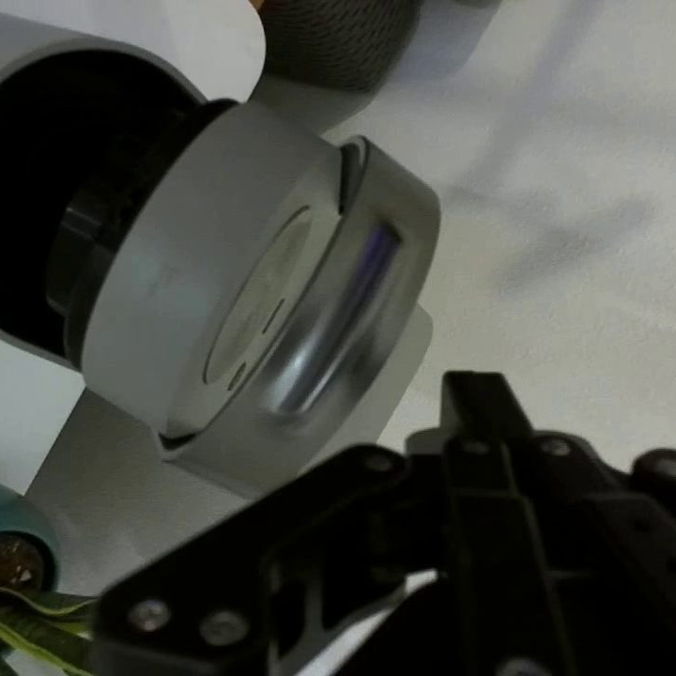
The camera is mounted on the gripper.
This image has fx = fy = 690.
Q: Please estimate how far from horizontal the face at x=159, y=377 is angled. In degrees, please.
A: 70 deg
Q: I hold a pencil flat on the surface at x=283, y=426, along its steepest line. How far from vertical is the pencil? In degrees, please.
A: 44 deg
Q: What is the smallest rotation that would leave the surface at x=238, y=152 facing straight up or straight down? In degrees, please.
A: 66 deg
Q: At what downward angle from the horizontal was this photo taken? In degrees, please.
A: 35 deg
